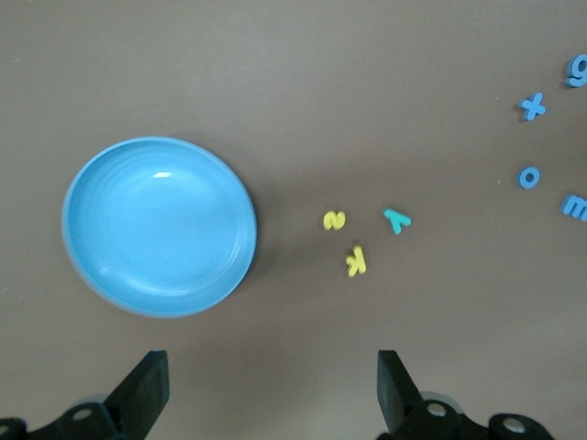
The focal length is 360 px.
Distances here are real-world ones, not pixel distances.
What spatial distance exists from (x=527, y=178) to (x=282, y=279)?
32.1 centimetres

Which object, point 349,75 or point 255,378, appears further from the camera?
point 255,378

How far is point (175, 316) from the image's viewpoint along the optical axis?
1.318 feet

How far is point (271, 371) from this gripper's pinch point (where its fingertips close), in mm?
326

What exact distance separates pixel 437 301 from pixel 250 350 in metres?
0.248

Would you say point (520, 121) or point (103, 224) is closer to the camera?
point (103, 224)

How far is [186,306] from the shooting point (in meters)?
0.405

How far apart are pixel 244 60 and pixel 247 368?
0.367m

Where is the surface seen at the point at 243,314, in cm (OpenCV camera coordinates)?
(-6.5, 11.2, 43.7)

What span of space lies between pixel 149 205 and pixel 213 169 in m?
0.082

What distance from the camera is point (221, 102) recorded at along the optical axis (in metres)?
0.371

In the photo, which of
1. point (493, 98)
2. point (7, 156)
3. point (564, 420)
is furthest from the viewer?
point (564, 420)

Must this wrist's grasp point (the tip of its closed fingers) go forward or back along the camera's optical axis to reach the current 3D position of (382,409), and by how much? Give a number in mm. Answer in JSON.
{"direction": "back", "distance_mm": 23}

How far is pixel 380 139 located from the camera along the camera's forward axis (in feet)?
1.304

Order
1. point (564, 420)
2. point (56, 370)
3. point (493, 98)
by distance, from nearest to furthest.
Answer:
1. point (493, 98)
2. point (56, 370)
3. point (564, 420)

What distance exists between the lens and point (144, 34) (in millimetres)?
347

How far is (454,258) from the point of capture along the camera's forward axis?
0.446m

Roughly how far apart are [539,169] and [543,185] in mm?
22

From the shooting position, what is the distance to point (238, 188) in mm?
370

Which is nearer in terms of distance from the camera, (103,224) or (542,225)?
(103,224)

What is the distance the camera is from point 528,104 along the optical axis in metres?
0.397

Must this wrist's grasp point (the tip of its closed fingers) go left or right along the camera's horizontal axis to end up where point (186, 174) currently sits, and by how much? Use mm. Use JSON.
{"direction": "left", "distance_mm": 107}

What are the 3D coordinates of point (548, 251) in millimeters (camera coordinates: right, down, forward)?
(328, 36, 457)

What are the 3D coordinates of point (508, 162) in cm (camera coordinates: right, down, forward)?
(25.2, -7.3, 41.9)

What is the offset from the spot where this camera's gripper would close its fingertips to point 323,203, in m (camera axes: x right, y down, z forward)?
(0.041, -0.085, 0.246)

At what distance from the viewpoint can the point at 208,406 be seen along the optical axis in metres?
0.467

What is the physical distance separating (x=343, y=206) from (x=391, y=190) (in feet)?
0.194
